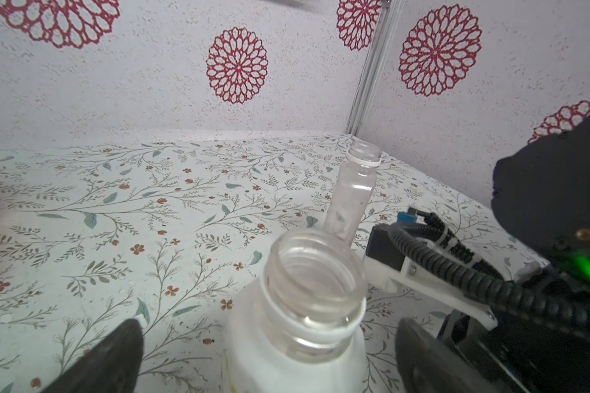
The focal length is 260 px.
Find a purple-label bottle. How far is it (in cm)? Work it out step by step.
Position in the image: (355, 190)
Edge pixels: (335, 186), (370, 197)
Span in the image = √((370 − 335)² + (197 − 186)²) = 37 px
Physical span ≈ 4.5 cm
Depth = focal length × physical span ÷ span in the image = 260 × 4.5 ÷ 37 = 31.6 cm
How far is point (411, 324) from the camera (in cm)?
8.6
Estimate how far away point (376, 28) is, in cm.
78.4
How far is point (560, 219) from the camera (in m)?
0.124
